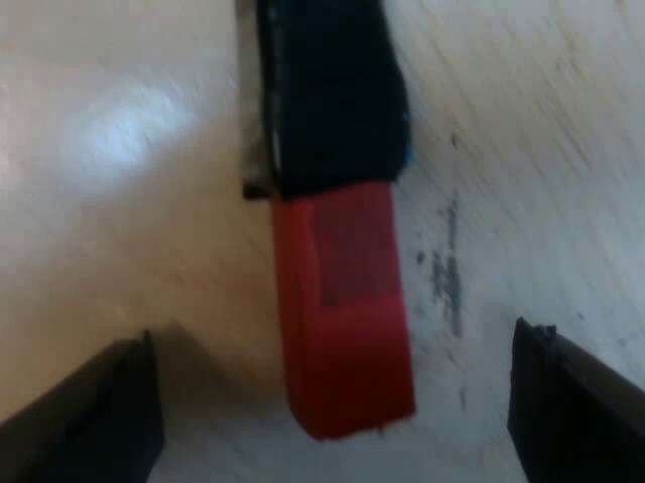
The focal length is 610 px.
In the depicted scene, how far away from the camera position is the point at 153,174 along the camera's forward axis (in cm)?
11.7

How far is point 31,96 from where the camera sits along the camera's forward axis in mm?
111

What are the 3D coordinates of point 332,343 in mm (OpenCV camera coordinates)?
(0, 15, 102)

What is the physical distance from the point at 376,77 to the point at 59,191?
6.2cm

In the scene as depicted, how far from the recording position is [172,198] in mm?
119

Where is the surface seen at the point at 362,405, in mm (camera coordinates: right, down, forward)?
(5, 26, 103)

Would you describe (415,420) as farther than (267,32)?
Yes

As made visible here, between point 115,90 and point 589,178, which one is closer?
point 115,90

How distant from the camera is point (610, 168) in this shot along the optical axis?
0.445ft

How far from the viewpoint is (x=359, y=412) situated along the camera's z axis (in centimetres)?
10.3

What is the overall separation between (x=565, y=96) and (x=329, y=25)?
6.1 centimetres

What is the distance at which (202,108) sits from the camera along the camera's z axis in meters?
0.117

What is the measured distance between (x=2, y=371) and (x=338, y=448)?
69mm

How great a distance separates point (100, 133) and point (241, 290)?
0.130ft

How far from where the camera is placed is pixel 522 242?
0.441ft

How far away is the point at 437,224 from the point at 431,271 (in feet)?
0.033

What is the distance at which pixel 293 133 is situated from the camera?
9.6 centimetres

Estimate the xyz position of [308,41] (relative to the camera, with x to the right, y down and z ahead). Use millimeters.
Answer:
(-3, -33, 96)

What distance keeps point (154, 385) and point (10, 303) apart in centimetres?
3.1

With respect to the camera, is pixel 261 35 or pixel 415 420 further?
pixel 415 420

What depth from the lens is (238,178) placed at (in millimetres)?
120
